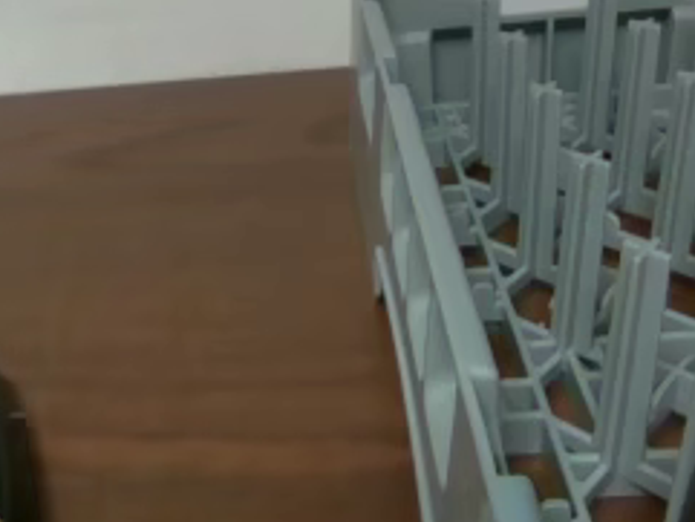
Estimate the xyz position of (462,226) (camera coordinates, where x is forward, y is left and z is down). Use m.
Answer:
(0.424, -0.049, -0.016)

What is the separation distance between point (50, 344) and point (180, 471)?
3.82 inches

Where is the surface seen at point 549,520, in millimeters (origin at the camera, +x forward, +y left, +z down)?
(286, -56, 74)

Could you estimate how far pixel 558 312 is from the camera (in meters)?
0.352

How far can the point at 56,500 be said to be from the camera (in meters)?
0.319

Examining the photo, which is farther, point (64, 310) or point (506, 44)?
point (506, 44)

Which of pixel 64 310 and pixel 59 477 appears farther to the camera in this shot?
pixel 64 310

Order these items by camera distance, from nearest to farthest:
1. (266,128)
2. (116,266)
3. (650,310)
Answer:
(650,310), (116,266), (266,128)

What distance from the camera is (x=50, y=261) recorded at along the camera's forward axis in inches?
17.31

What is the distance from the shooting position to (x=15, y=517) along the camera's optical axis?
11.65 inches

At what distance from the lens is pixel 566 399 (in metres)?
0.337

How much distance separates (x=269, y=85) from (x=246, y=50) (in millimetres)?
28

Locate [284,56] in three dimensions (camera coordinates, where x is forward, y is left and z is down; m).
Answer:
(0.605, 0.042, -0.134)

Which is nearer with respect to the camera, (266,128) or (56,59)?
(266,128)

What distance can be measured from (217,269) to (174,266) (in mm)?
21

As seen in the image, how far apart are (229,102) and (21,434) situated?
0.966 ft

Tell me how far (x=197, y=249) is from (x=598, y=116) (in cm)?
20.0

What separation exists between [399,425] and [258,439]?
2.00 inches

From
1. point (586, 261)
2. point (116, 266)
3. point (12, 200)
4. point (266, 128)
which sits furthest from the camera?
point (266, 128)

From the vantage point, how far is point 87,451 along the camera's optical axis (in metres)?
0.337

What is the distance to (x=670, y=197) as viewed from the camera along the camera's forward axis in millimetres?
393

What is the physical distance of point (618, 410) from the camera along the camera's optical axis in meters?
0.298

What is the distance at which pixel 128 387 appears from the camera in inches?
14.35
